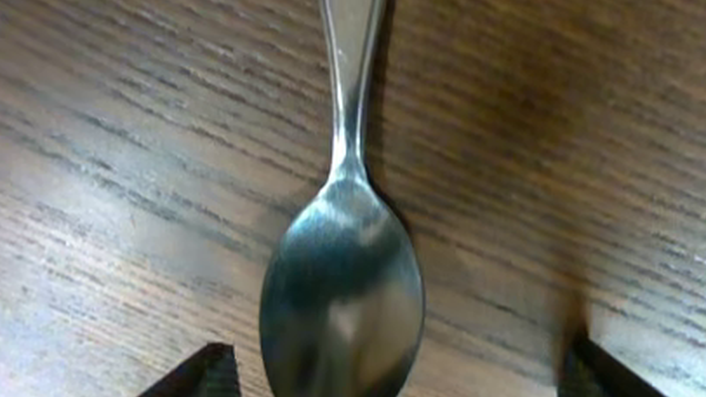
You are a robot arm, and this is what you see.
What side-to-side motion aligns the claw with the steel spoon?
left by 0.01m
